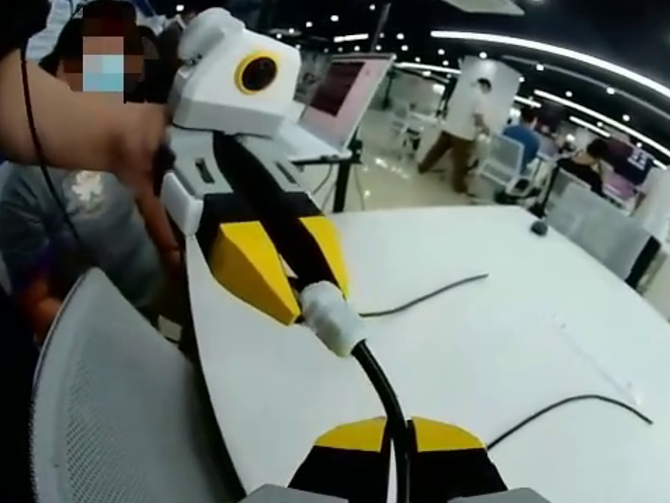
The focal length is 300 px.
**If I'm looking through this camera, how far away is point 627,146? Give it in millimetres. Roughly is fine.**
1872

**Is point 476,322 nearer to the camera than point 417,28, or the other way round?**
point 476,322

**I'd like the distance from the camera to point 514,212. Give it in millimetres. Roughly is fine.**
999

**Point 476,322 is how far from point 417,28? Give it in millimetres. Roughly is fine.**
5798

**closer to camera: point 370,151 or point 146,389?**
point 146,389

